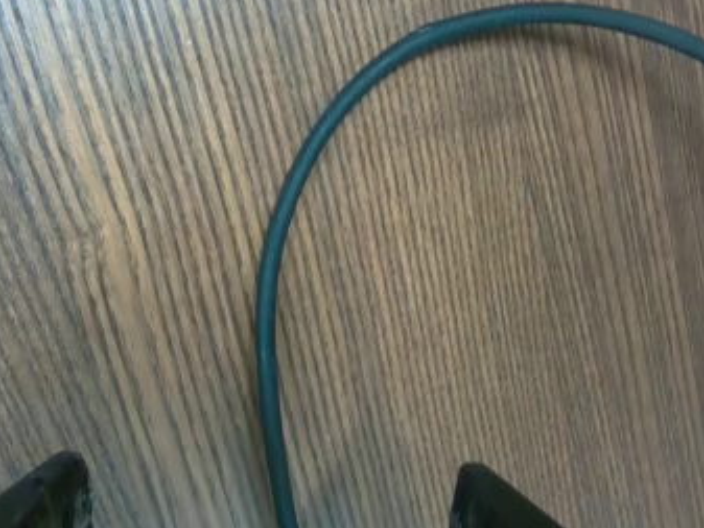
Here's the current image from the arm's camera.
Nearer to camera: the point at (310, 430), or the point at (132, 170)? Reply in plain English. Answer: The point at (310, 430) and the point at (132, 170) differ in depth, and the closer of them is the point at (132, 170).
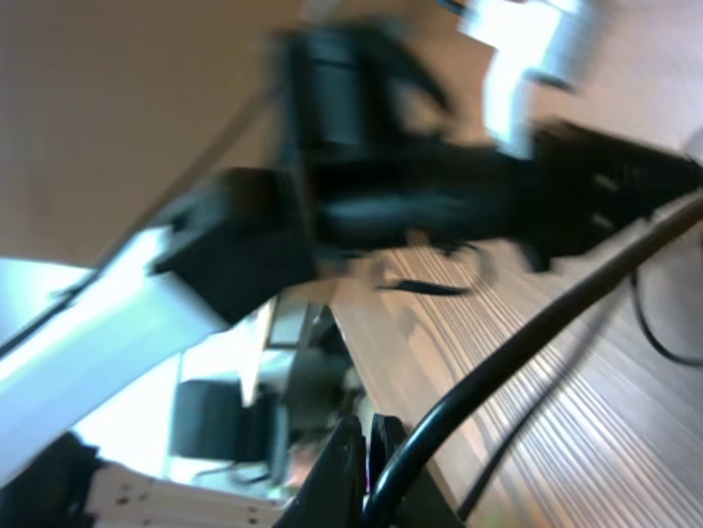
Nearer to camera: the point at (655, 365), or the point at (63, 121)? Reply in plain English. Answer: The point at (655, 365) and the point at (63, 121) differ in depth, and the closer of them is the point at (655, 365).
